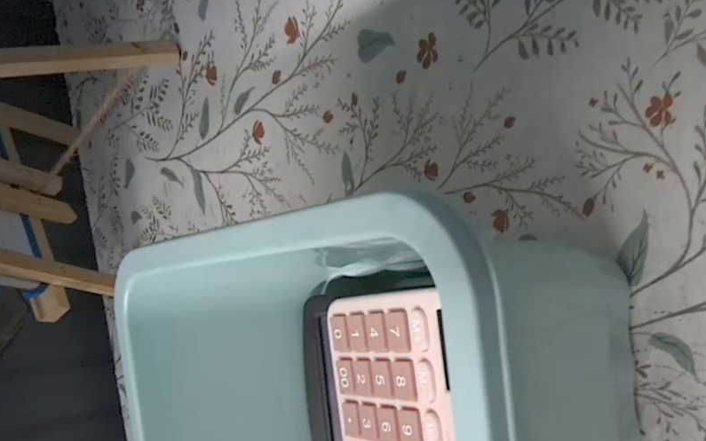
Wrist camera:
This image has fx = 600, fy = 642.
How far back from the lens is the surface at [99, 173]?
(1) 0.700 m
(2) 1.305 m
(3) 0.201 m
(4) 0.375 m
1
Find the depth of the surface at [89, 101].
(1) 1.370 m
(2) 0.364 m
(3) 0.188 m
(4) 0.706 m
4
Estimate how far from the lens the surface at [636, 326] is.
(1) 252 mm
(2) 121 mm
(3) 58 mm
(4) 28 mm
1
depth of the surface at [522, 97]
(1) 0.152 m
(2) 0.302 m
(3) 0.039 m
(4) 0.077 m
2
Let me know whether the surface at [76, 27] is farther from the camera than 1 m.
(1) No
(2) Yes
1
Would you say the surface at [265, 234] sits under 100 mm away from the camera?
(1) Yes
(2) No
2
